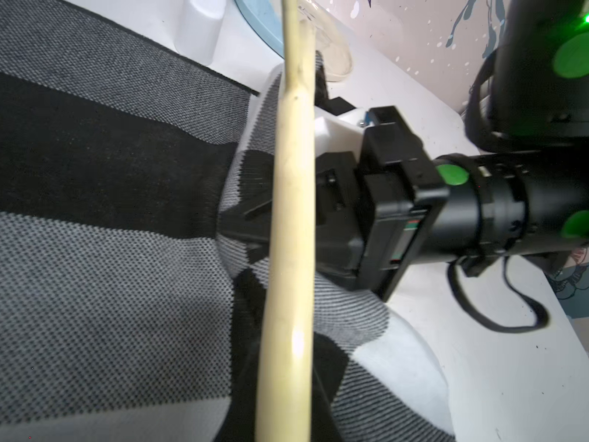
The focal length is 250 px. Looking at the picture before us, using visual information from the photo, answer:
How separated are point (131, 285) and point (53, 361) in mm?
36

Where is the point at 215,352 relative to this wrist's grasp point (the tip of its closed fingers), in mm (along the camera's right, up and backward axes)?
(-36, -14, -30)

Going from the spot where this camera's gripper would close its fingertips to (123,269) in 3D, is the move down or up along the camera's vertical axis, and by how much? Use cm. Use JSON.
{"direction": "up", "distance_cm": 2.6}

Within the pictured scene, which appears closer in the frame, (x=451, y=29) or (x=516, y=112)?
(x=516, y=112)

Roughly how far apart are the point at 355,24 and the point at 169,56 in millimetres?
531

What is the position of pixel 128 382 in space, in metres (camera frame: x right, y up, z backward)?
(-0.071, -0.064, -0.103)

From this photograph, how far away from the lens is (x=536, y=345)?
0.357 meters

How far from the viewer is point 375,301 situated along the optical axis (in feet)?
0.455

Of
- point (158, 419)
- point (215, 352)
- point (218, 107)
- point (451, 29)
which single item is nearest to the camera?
point (158, 419)

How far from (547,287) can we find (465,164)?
21.34 inches

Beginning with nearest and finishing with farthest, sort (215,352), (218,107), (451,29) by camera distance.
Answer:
1. (215,352)
2. (218,107)
3. (451,29)

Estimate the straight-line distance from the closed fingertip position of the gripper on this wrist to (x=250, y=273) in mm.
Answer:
47

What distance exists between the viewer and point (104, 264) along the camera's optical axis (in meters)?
0.115

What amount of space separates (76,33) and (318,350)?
0.236m

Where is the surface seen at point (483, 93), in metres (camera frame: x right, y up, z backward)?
(0.096, 0.061, -0.130)

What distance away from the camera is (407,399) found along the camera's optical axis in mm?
130

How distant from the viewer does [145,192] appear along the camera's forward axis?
0.138 metres

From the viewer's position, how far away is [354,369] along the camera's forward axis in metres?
0.125

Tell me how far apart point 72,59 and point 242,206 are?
140mm

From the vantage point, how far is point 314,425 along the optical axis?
0.202ft

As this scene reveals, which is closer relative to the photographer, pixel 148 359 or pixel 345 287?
pixel 148 359

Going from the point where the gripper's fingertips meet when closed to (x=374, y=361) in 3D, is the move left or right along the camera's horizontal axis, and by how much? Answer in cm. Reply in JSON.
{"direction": "right", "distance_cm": 4.6}

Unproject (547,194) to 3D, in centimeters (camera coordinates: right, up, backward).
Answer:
(11.7, 1.2, -12.2)

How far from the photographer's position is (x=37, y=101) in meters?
0.124

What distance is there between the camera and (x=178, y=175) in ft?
0.505

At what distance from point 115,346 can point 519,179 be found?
200 millimetres

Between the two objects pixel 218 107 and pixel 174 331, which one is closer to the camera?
pixel 174 331
